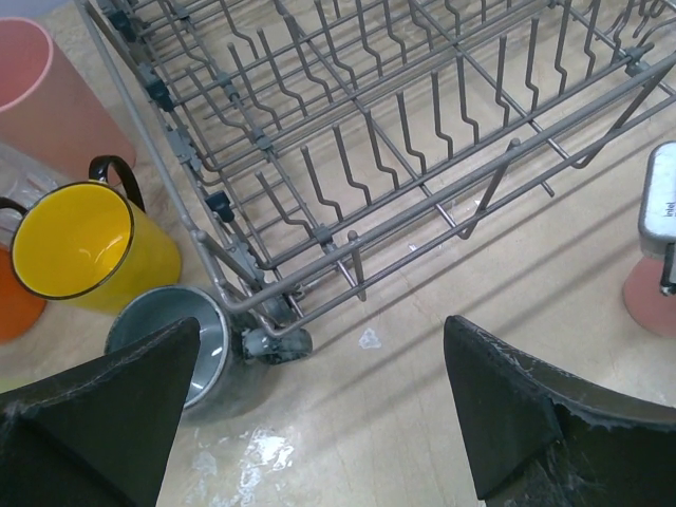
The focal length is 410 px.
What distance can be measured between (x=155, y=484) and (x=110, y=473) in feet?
0.087

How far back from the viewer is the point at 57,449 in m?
0.074

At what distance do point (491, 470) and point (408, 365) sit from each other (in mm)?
218

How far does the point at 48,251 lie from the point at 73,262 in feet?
0.084

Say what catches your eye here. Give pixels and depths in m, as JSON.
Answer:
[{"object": "yellow mug", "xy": [78, 248], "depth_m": 0.336}, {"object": "pink tumbler", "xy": [42, 100], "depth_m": 0.282}, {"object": "grey cup", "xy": [241, 382], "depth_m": 0.274}]

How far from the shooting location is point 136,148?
40.7 cm

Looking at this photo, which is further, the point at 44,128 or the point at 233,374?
the point at 44,128

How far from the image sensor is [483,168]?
0.198 m

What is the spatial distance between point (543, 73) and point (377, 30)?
0.172 m

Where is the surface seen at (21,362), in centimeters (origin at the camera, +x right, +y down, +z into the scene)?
(-27.2, 8.9, 34.3)

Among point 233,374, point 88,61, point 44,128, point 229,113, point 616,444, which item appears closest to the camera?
point 616,444

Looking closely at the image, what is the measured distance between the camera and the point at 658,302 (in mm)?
291

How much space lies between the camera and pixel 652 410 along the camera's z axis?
0.219 feet

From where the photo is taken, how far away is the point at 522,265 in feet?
1.106

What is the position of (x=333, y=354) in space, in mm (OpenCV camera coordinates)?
(-8, 77, 326)

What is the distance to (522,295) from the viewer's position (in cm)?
32.9

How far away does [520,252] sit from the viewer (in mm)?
341

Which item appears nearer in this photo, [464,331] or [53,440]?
[53,440]
